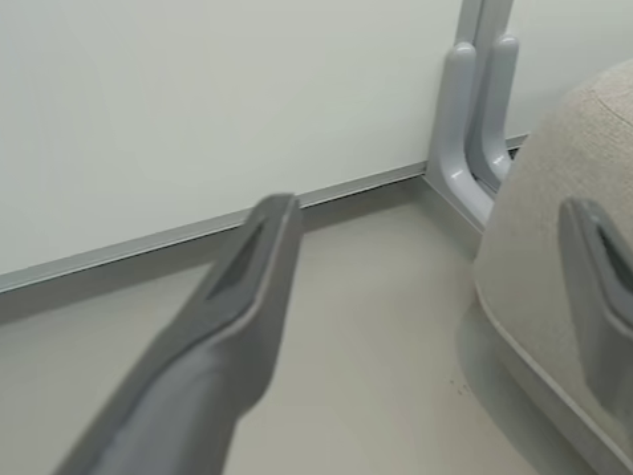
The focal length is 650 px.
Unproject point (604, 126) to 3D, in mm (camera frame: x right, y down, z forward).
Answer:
(199, -77, 431)

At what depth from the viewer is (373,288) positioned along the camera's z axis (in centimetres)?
68.3

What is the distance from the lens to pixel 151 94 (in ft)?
2.015

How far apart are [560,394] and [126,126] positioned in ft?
1.461

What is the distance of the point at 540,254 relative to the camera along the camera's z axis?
47.3cm

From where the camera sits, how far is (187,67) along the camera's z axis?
611 millimetres

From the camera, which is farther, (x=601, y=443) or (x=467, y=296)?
(x=467, y=296)

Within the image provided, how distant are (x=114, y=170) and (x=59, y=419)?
0.232m

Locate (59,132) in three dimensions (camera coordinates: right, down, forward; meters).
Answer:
(-0.221, -0.092, 0.600)

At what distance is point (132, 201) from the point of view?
0.676 m

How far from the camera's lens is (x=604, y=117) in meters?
0.433

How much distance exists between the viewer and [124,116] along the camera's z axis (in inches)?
24.29

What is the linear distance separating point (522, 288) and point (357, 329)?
190mm

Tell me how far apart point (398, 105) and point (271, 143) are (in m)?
0.154

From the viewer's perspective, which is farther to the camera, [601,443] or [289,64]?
[289,64]

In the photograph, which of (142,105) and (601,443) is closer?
(601,443)

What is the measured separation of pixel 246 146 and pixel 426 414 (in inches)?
12.82

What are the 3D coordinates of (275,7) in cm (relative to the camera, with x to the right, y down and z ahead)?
(-3.7, -21.1, 60.9)

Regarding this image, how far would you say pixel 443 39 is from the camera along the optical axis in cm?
70.5

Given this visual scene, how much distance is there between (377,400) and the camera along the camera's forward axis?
0.572 meters

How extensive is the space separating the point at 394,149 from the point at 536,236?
327 millimetres
